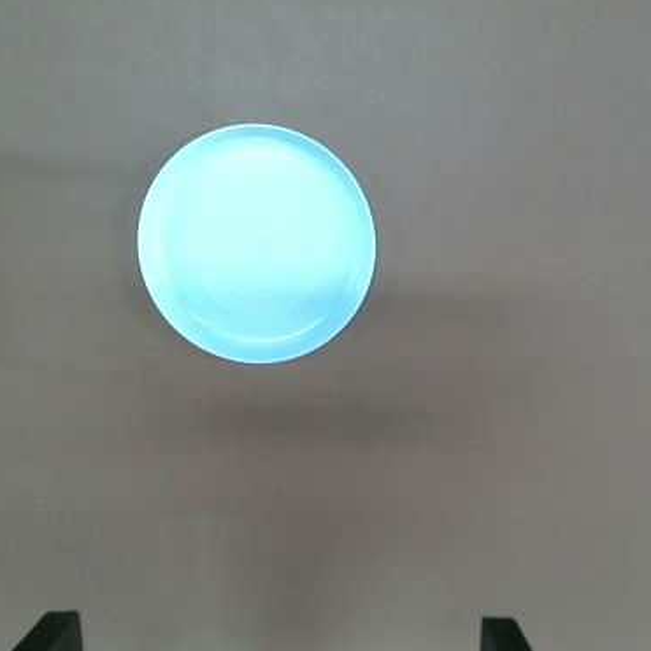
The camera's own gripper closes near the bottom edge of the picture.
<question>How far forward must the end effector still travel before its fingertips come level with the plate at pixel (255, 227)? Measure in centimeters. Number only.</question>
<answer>40</answer>
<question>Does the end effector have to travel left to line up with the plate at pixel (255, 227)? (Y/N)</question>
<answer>Y</answer>
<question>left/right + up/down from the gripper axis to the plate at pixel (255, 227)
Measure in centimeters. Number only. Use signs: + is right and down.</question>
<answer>[-5, -14]</answer>
